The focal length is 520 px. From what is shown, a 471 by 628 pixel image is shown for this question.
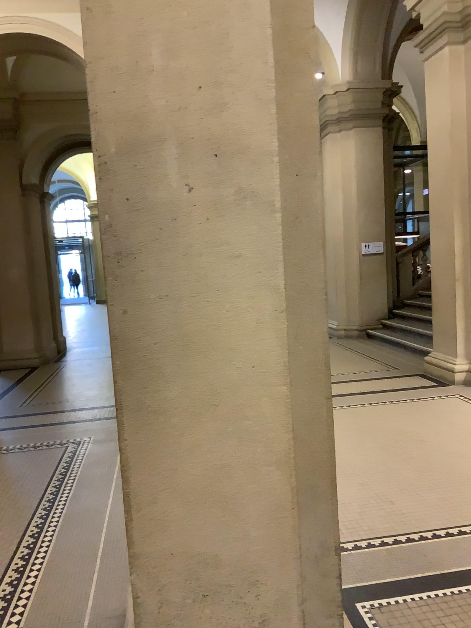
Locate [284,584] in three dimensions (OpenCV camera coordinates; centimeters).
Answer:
(16, 88, 167)

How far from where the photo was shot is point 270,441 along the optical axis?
163 cm

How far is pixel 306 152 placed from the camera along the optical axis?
68.4 inches

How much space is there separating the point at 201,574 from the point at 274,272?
38.0 inches

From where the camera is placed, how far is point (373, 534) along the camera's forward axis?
297 centimetres

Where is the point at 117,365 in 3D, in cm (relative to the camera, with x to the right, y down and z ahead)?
(-35, 17, 156)

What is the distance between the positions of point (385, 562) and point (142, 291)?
2.09 metres

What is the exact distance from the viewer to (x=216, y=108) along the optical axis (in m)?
1.52

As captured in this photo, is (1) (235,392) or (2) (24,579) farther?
(2) (24,579)

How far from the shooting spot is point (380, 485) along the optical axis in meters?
3.58

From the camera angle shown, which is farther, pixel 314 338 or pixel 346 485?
pixel 346 485

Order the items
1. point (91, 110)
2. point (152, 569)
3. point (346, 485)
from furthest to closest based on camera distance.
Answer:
point (346, 485)
point (152, 569)
point (91, 110)

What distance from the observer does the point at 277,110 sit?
5.49 ft

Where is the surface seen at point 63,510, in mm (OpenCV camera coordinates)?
(-1154, 1374, 3539)

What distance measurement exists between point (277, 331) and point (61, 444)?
3.78 m

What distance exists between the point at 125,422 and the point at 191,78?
1.02m

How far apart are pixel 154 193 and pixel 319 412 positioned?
0.92m

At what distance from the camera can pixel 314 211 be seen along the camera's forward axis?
1735 mm

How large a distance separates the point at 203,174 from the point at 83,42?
49 cm

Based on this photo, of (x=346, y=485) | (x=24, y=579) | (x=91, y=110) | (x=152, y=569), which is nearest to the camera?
(x=91, y=110)

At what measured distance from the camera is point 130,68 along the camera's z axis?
58.3 inches

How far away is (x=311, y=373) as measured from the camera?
177cm

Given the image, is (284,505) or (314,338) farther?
(314,338)
